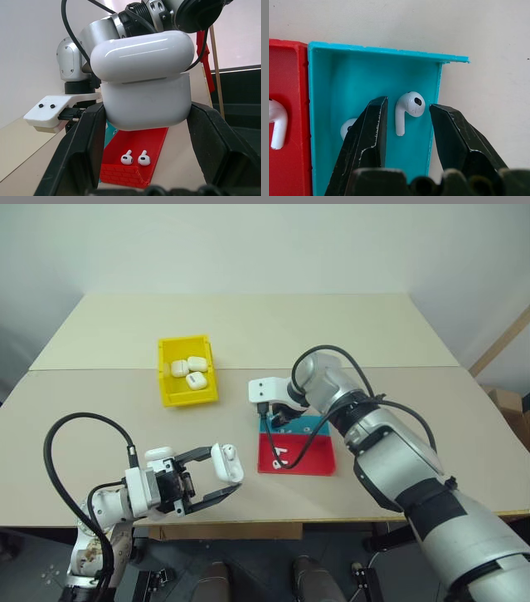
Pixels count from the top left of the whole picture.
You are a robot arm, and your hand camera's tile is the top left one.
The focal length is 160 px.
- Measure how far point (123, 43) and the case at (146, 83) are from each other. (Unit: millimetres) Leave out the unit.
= 23
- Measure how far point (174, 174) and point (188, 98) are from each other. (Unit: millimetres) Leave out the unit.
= 151
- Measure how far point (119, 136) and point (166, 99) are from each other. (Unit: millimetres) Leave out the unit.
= 210
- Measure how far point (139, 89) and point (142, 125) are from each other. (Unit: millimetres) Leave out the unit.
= 21
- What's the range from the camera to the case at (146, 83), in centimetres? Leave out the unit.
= 8.3
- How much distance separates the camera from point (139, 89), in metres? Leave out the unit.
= 0.084
